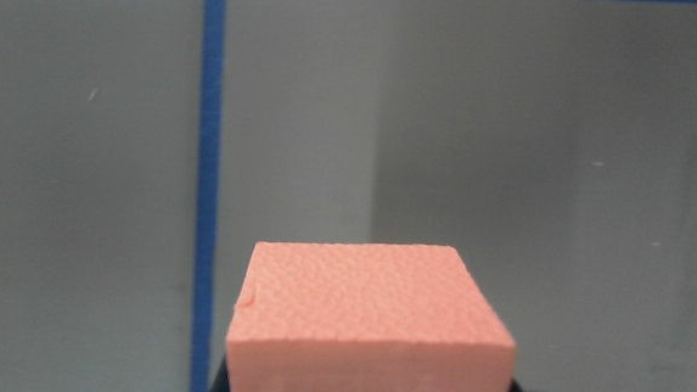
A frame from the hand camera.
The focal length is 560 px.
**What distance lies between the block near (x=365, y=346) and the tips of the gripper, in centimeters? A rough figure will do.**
5 centimeters.

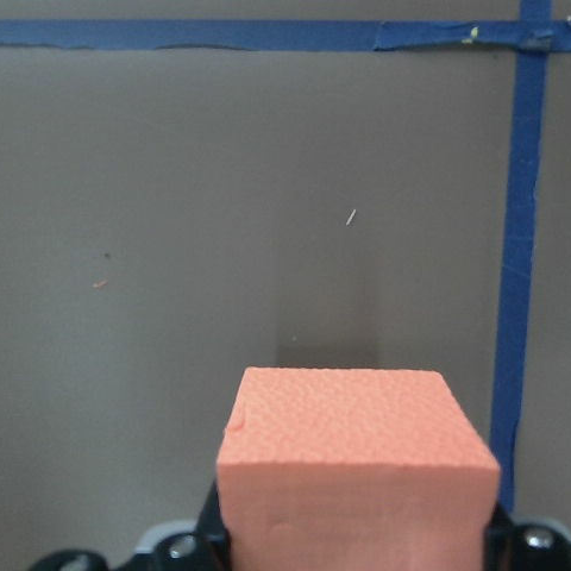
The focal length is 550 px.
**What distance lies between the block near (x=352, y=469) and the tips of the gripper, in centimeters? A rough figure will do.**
5 centimeters.

